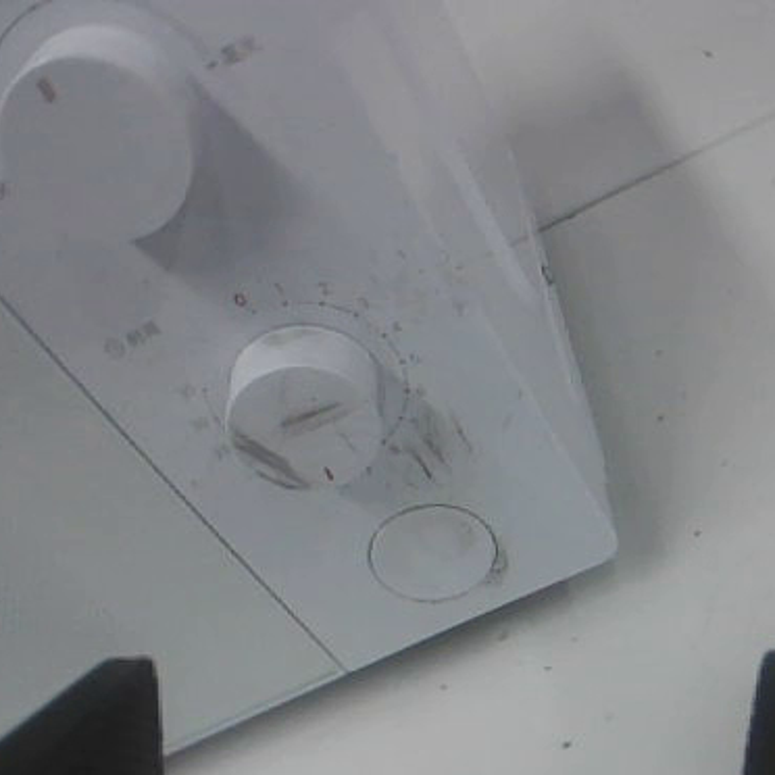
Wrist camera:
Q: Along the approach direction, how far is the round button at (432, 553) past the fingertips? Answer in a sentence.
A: The forward distance from the fingertips along the gripper's pointing direction to the round button at (432, 553) is 15.9 centimetres.
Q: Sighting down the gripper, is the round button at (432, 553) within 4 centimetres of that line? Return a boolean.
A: false
